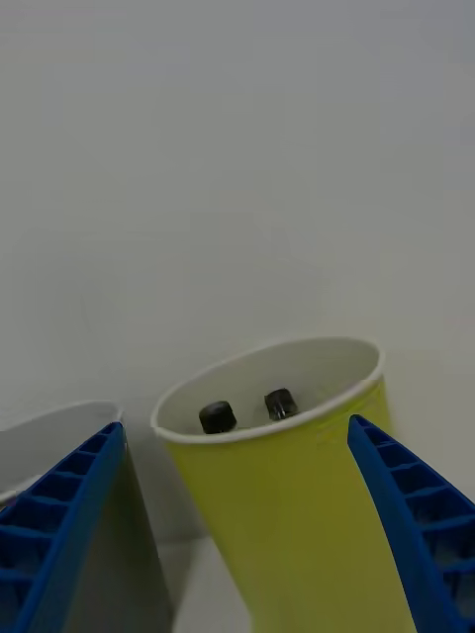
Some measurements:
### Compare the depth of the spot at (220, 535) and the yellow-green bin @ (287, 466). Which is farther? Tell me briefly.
The spot at (220, 535) is farther.

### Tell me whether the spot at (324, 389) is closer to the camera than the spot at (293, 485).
Nope

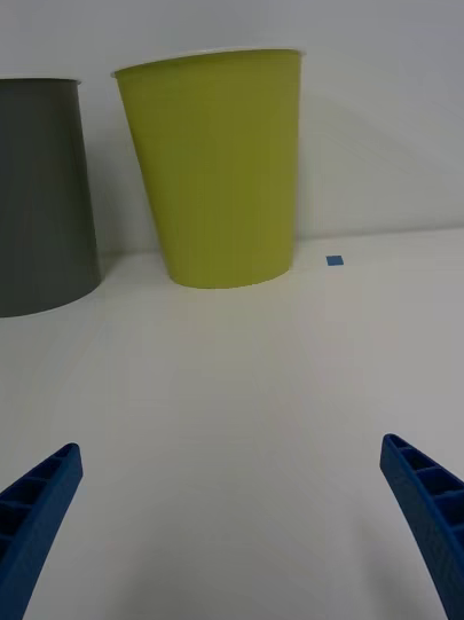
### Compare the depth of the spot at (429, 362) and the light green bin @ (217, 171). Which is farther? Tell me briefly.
The light green bin @ (217, 171) is farther.

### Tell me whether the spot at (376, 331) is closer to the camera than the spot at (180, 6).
Yep

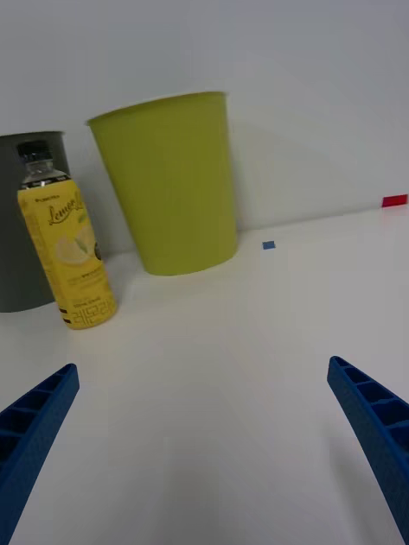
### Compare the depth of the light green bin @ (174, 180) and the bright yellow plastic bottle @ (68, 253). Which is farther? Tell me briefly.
The light green bin is farther.

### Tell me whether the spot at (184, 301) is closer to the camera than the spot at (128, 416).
Nope

